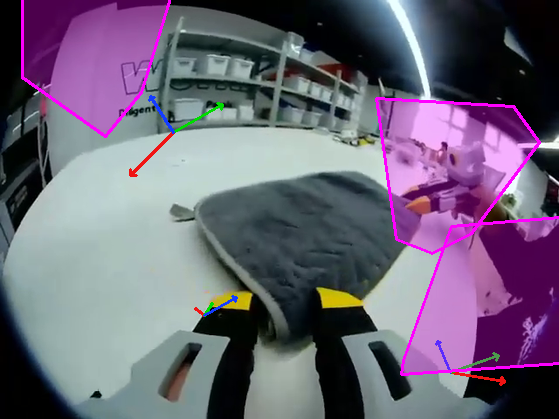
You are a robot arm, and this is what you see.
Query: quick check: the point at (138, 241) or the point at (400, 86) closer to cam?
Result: point at (138, 241)
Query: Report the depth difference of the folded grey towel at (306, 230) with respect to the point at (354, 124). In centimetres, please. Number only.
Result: -403.1
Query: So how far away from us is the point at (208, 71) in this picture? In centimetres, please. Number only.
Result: 143.2
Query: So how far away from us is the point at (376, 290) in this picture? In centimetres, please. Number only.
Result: 14.8
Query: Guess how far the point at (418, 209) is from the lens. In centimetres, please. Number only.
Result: 26.2
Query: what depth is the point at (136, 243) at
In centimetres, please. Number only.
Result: 15.0
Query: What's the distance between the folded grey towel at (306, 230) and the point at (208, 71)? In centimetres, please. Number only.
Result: 209.7
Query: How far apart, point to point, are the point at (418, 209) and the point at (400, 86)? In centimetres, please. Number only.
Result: 555.0
